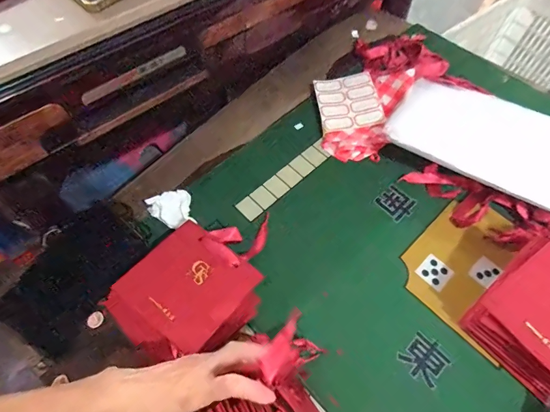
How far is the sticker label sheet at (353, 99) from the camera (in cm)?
69.7
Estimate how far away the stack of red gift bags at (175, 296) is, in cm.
51.2
